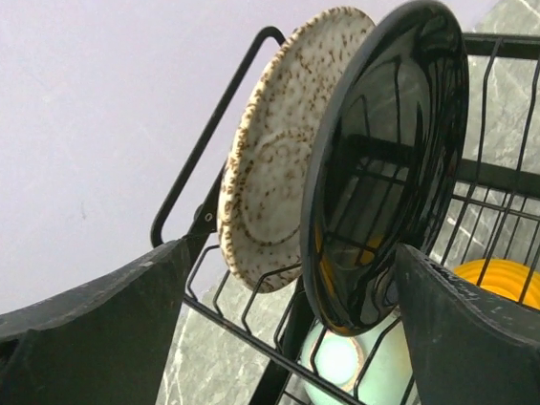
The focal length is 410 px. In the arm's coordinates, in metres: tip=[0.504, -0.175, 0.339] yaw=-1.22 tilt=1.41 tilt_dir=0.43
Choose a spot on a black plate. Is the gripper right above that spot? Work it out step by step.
Black plate: pixel (388, 141)
Going straight down, the gripper lands at: (321, 273)
Error right in the image ~ 0.032 m
Error up in the image ~ 0.059 m
Image right, in the arm's axes = (cos(yaw), sin(yaw)) = (cos(-1.22), sin(-1.22)) = (0.344, -0.939)
Image up, in the arm's axes = (-sin(yaw), cos(yaw)) = (0.939, 0.344)
Move = error right * image right + error up * image up = 0.032 * (0.344, -0.939) + 0.059 * (0.939, 0.344) = (0.066, -0.010) m
Target = tip + move = (0.504, -0.175) + (0.066, -0.010) = (0.570, -0.185) m
Length of the move = sqrt(0.066**2 + (-0.010)**2) = 0.067 m
Lined up (within 0.02 m)? 0.067 >= 0.02, so no
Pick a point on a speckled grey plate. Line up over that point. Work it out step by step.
Speckled grey plate: pixel (268, 159)
Going straight down, the gripper lands at: (321, 273)
Error right in the image ~ -0.034 m
Error up in the image ~ 0.072 m
Image right, in the arm's axes = (cos(yaw), sin(yaw)) = (cos(-1.22), sin(-1.22)) = (0.344, -0.939)
Image up, in the arm's axes = (-sin(yaw), cos(yaw)) = (0.939, 0.344)
Move = error right * image right + error up * image up = -0.034 * (0.344, -0.939) + 0.072 * (0.939, 0.344) = (0.056, 0.057) m
Target = tip + move = (0.504, -0.175) + (0.056, 0.057) = (0.560, -0.118) m
Length of the move = sqrt(0.056**2 + 0.057**2) = 0.080 m
Lined up already (within 0.02 m)? 0.080 >= 0.02, so no
